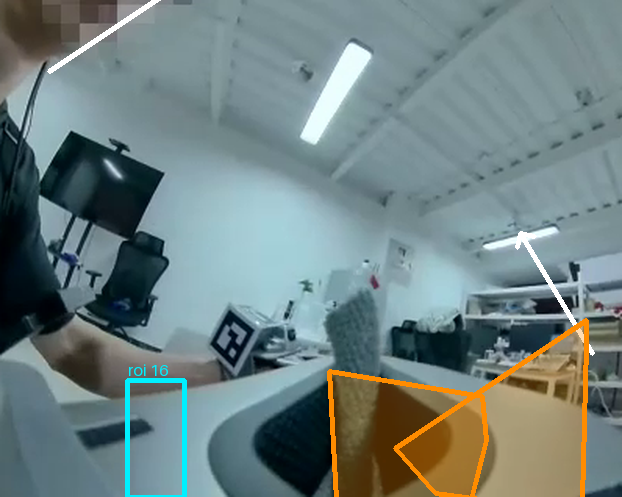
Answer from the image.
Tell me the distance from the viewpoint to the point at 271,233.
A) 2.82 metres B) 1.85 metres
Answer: A
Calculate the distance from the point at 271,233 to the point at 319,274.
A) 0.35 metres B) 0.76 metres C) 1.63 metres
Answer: B
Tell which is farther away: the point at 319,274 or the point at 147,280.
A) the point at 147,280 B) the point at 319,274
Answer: B
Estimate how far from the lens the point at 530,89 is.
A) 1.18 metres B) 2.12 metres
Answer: A
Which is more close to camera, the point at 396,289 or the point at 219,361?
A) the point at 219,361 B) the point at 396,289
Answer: A
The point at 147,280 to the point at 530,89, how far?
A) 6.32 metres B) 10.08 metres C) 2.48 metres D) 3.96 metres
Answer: D
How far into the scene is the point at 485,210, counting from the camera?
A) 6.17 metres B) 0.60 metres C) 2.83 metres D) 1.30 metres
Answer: C
